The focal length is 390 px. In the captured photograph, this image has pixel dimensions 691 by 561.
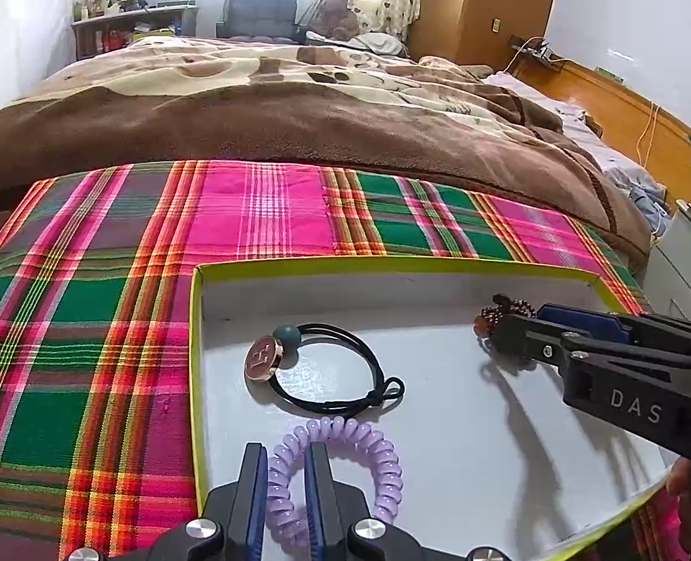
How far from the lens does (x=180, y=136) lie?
1.742 feet

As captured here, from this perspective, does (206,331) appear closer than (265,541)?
No

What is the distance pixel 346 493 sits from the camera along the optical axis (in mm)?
86

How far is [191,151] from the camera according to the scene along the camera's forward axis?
0.532m

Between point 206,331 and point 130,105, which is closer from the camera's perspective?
point 206,331

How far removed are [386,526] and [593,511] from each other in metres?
0.148

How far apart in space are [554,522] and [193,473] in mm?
160

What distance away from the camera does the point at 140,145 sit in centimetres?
50.3

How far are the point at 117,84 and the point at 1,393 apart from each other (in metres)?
0.697

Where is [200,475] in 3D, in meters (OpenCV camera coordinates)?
(-0.041, 0.055, 0.093)

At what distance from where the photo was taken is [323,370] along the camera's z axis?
167 millimetres

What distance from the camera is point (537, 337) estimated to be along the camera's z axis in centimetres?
16.5

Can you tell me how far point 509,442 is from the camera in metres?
0.158

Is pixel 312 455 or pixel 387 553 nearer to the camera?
pixel 387 553

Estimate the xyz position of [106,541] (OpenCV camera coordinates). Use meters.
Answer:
(-0.081, 0.087, 0.089)

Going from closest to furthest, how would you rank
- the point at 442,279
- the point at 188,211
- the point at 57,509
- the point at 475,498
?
the point at 57,509 → the point at 475,498 → the point at 442,279 → the point at 188,211

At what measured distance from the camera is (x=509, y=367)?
195 millimetres

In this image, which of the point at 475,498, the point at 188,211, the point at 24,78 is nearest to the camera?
the point at 475,498

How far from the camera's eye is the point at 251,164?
31.6 cm

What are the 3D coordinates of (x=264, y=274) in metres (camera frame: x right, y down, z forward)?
(-0.037, -0.003, 0.172)

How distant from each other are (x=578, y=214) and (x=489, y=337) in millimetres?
750

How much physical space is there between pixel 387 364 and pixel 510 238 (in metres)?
0.201

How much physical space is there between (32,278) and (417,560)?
23.5 cm
